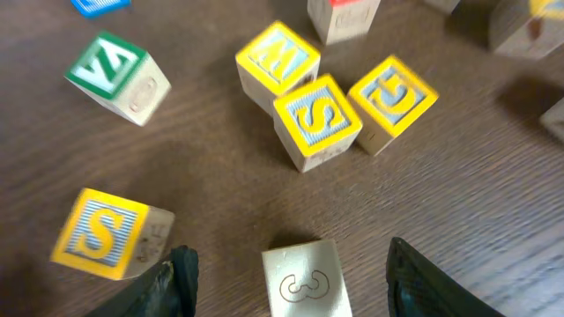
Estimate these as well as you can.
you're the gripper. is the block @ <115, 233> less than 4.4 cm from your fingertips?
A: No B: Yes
A
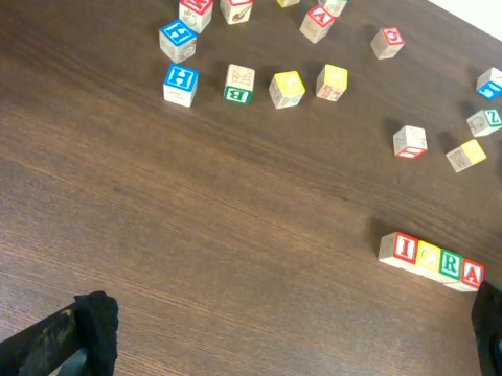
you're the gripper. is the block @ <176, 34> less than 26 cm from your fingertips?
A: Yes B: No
B
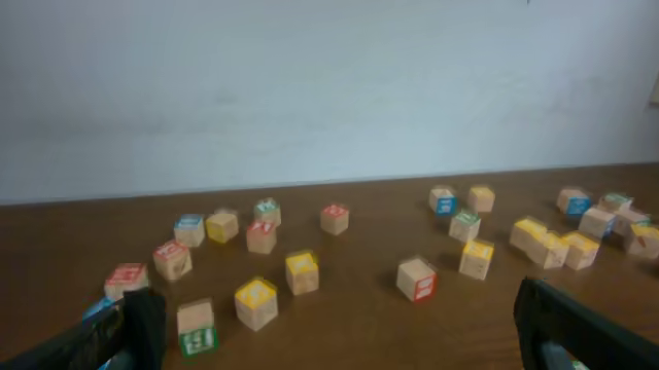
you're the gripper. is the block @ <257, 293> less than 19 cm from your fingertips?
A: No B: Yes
A
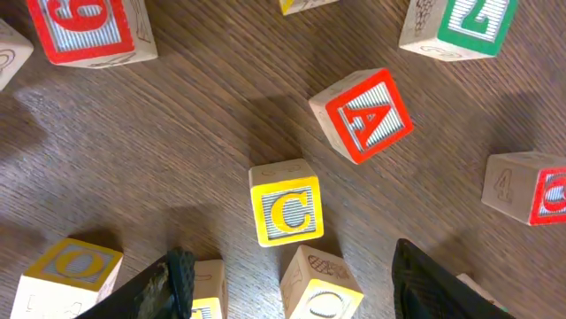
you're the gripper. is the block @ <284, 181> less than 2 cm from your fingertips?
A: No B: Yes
A
